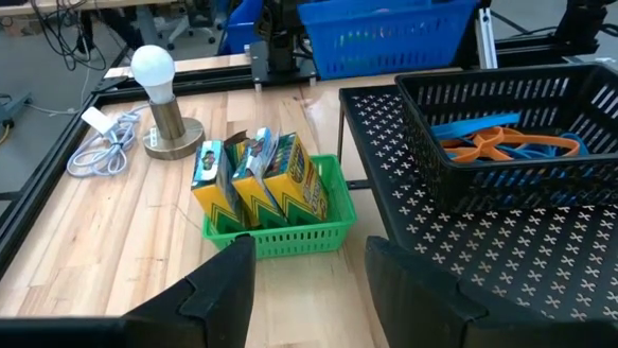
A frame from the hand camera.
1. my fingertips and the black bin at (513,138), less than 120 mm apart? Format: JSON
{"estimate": false}
